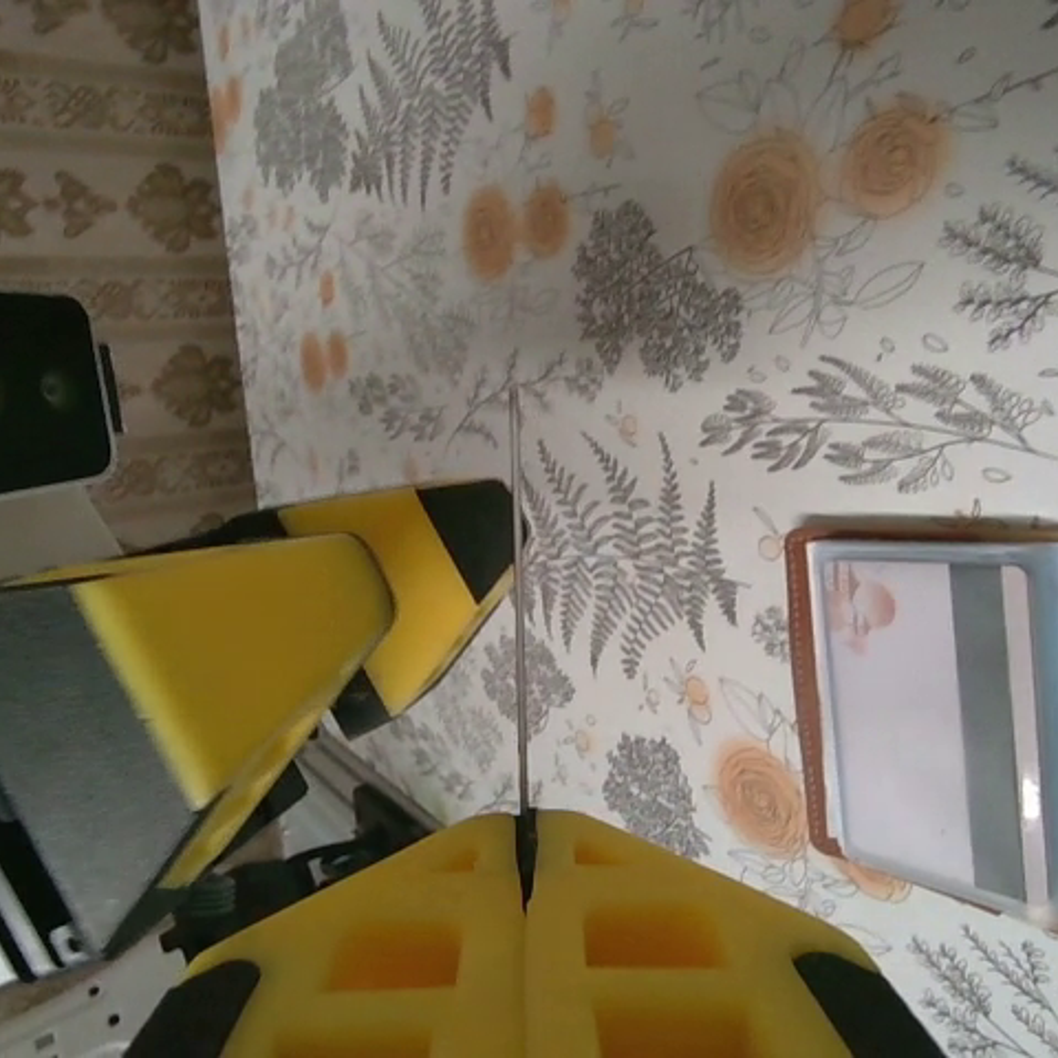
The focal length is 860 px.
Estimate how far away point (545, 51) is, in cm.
32.2
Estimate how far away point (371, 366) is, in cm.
48.6
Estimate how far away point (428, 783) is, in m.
0.514
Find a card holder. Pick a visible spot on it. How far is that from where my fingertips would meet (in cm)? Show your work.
Where the fingertips would meet: at (524, 856), depth ~ 9.3 cm
Card holder: at (1003, 695), depth ~ 20.9 cm
Ahead = object depth - fingertip depth = 20.9 - 9.3 = 11.6 cm
Right of the fingertips ~ 11.9 cm
Down from the fingertips ~ 0.5 cm
Distance = sqrt(ahead**2 + right**2 + down**2) = sqrt(11.6**2 + 11.9**2 + 0.5**2) = 16.6 cm
